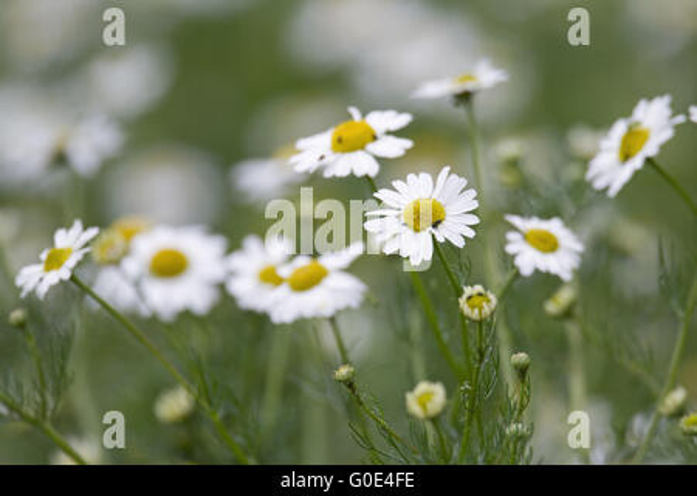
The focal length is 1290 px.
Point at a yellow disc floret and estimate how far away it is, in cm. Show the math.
Position in the image: (352, 137)
Endpoints: (332, 143), (374, 129)
Apparent size = sqrt((374 - 332)^2 + (143 - 129)^2) = 44 px
True size: about 1.1 cm
Distance = focal length * true size / apparent size = 1290 * 1.1 / 44 = 32.3 cm
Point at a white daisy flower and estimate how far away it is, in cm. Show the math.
Position in the image: (353, 144)
Endpoints: (291, 163), (411, 120)
Apparent size = sqrt((411 - 291)^2 + (163 - 120)^2) = 127 px
True size: about 3.1 cm
Distance = focal length * true size / apparent size = 1290 * 3.1 / 127 = 31.5 cm
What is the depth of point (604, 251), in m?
0.433
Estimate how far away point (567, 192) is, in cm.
38.6
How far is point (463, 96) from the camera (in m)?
0.361
